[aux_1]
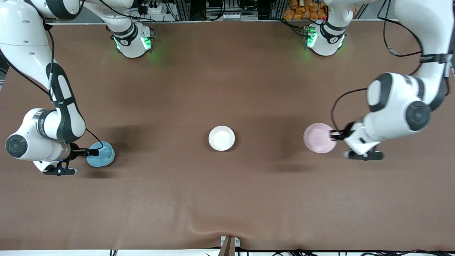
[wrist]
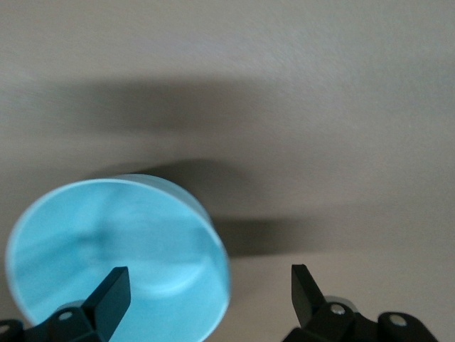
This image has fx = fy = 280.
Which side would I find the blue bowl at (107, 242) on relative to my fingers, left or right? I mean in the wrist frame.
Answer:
Left
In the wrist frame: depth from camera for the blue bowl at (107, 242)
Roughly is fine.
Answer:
20 cm
